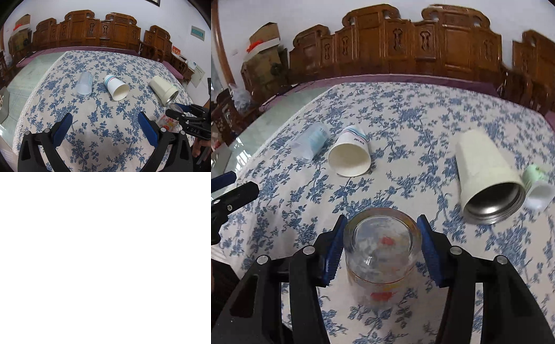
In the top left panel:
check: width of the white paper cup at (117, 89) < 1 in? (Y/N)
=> N
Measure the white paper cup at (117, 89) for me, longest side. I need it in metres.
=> About 0.100 m
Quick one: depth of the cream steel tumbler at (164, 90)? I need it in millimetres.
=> About 265 mm
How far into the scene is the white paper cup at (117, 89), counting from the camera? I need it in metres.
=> About 0.248 m
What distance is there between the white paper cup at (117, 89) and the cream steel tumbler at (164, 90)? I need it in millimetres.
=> About 204 mm
